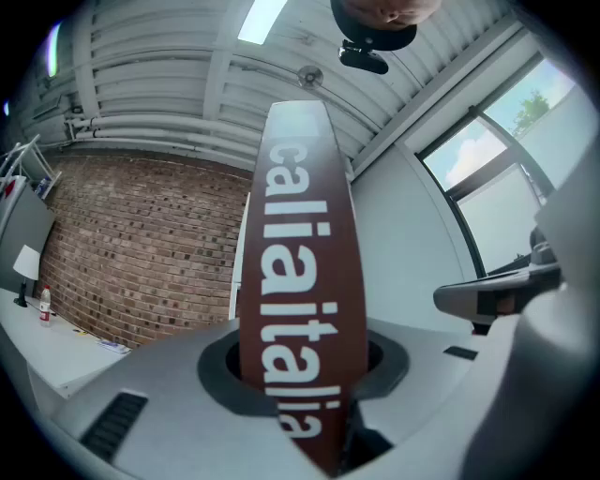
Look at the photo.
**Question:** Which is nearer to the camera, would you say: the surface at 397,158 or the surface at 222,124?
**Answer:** The surface at 222,124.

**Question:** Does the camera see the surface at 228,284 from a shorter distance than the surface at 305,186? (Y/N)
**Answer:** N.

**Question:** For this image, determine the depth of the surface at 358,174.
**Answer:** Approximately 1.838 m.

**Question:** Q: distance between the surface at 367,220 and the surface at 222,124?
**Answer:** Approximately 1.859 m.

